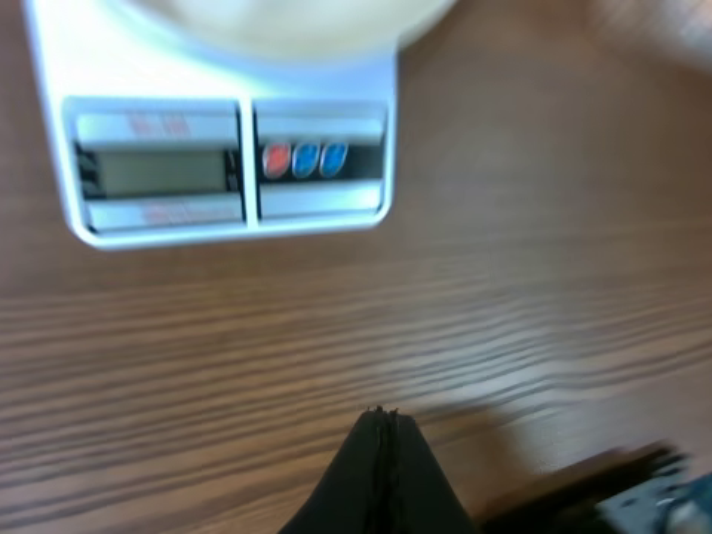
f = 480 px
pixel x=17, y=233 / pixel x=466, y=269 distance (cm) = 23.8
pixel x=651, y=490 / pixel x=335, y=172 distance (cm) = 40.4
pixel x=579, y=24 / pixel x=190, y=181 distance (cm) = 26.3
pixel x=651, y=490 vs pixel x=52, y=181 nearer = pixel x=52, y=181
